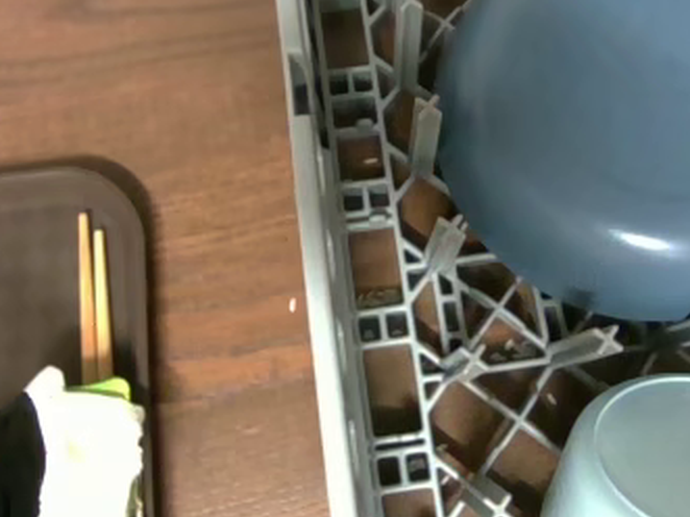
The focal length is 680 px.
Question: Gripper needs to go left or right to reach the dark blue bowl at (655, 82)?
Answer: right

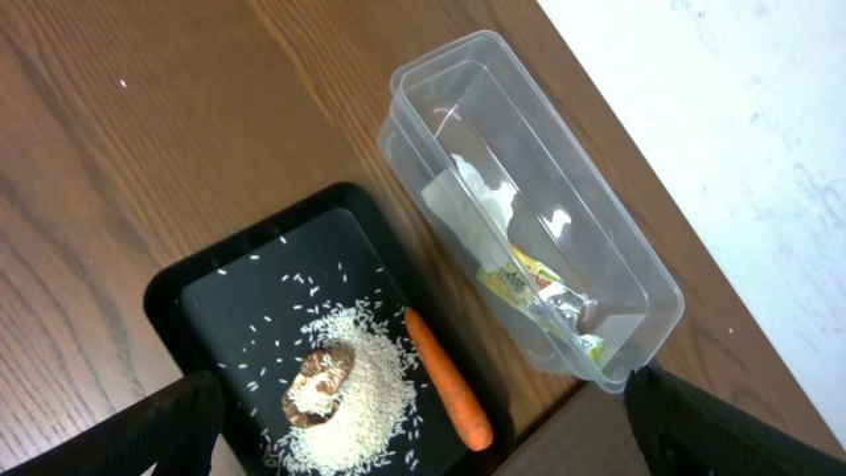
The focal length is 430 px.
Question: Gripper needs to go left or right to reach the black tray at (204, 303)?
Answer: left

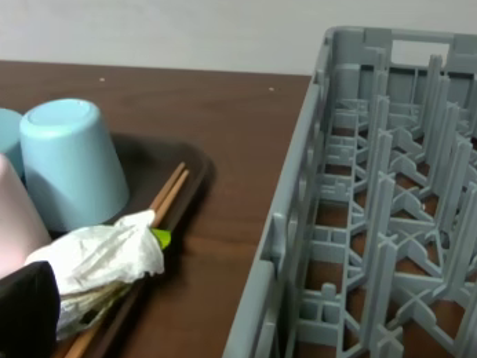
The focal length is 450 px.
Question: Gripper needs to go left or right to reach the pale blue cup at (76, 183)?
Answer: left

